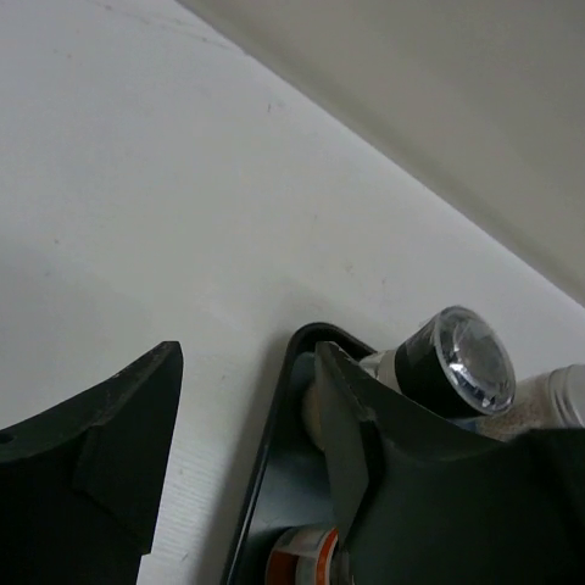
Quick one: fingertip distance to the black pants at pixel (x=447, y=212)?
can't see any black pants
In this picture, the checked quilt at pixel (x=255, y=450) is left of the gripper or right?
checked quilt not visible
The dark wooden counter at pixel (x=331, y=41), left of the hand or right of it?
not found
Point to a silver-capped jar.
(x=575, y=396)
